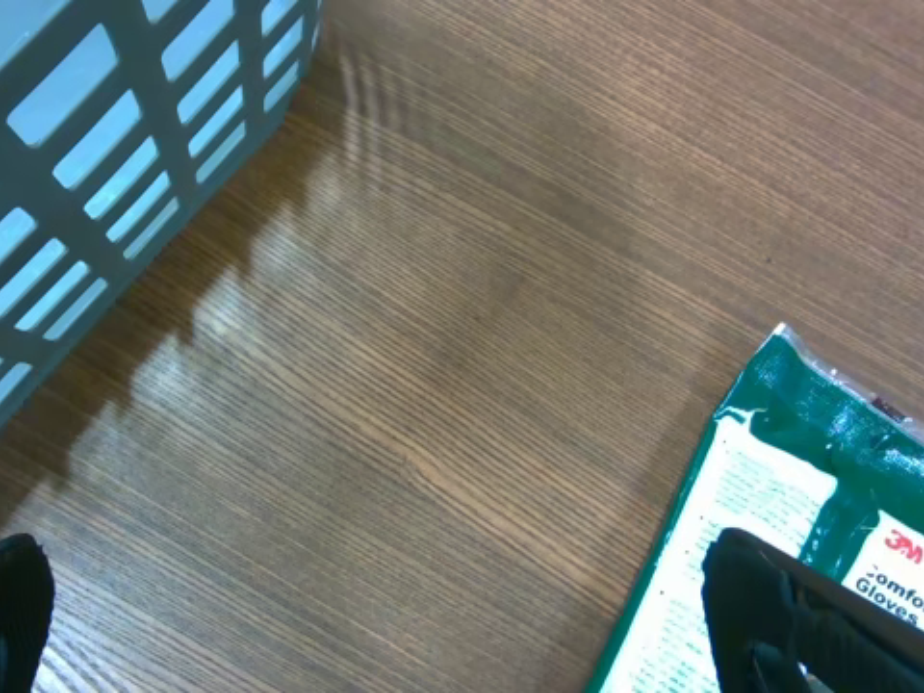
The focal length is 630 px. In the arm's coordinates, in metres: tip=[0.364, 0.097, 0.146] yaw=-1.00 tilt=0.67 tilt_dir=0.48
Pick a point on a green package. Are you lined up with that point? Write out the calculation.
Green package: at (821, 472)
Going straight down, the gripper lands at: (349, 514)
Offset right in the picture ≈ 0.194 m
Offset up in the picture ≈ 0.018 m
Picture right, in the arm's axes = (cos(yaw), sin(yaw)) = (cos(-1.00), sin(-1.00)) = (0.540, -0.841)
Picture up, in the arm's axes = (-sin(yaw), cos(yaw)) = (0.841, 0.540)
Move = offset right * picture right + offset up * picture up = 0.194 * (0.540, -0.841) + 0.018 * (0.841, 0.540) = (0.120, -0.153) m
Target = tip + move = (0.364, 0.097) + (0.120, -0.153) = (0.484, -0.056) m
Distance to move = sqrt(0.120^2 + (-0.153)^2) = 0.194 m
Lined up (within 0.02 m)? 0.194 >= 0.02, so no
